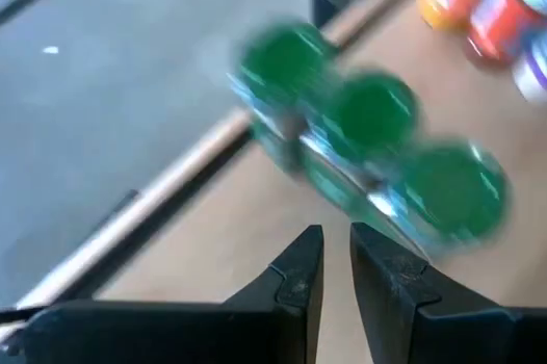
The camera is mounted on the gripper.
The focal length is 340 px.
I need the green cap at 452,186 at the green-capped spice jar at 280,76. Do I move it left or right in the picture? Left
is the orange jar at 448,19 on the right or left of the robot hand in this shot? Right
In the image, should the orange jar at 448,19 move up or down to reach the green-capped spice jar at 280,76? Down
To end up at the green-capped spice jar at 280,76, does the orange jar at 448,19 have to move farther from the camera or closer to it? Closer
In the frame, which way do you look from the green cap at 452,186 to find the orange jar at 448,19: down or up? Up
does moving the orange jar at 448,19 to the green cap at 452,186 mean bringing it closer to the camera or farther from the camera? Closer
